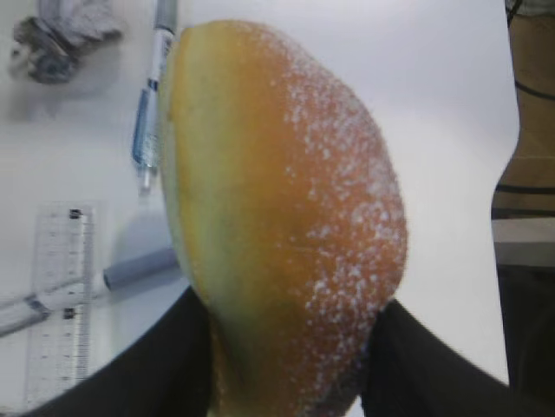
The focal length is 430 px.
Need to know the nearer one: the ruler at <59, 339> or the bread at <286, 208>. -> the bread
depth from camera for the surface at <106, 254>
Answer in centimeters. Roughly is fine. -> around 23 centimeters
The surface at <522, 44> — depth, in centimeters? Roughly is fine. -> around 113 centimeters
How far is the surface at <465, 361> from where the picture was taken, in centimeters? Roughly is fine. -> around 8 centimeters
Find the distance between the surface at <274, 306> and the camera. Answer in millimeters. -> around 82 millimeters
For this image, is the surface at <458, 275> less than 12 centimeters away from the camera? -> no
